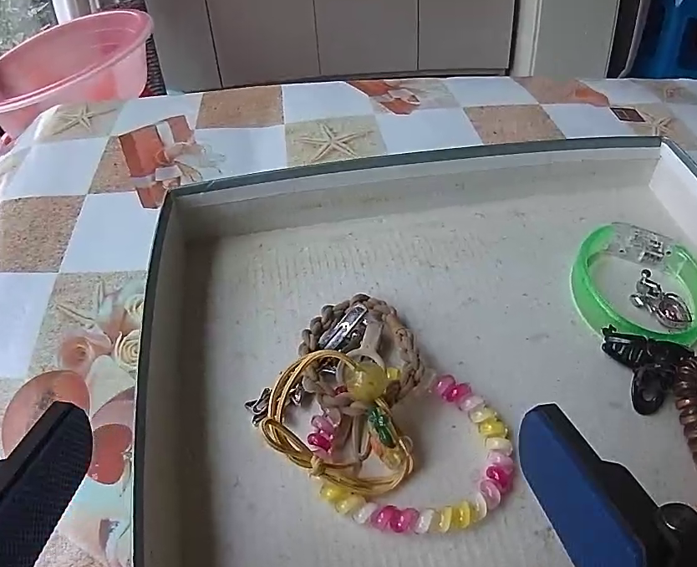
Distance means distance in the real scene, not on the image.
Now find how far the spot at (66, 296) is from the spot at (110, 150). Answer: Between the spot at (110, 150) and the spot at (66, 296), the distance is 5.2 inches.
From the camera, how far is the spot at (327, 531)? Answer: The depth of the spot at (327, 531) is 6.3 inches.
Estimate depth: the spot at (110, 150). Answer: The spot at (110, 150) has a depth from the camera of 12.4 inches.
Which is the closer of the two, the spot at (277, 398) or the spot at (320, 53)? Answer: In the comparison between the spot at (277, 398) and the spot at (320, 53), the closer to the camera is the spot at (277, 398).
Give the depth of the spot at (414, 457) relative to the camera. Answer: The distance from the camera to the spot at (414, 457) comes out to 6.9 inches.
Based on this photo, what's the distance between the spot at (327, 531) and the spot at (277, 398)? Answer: The segment joining the spot at (327, 531) and the spot at (277, 398) has a length of 2.1 inches.
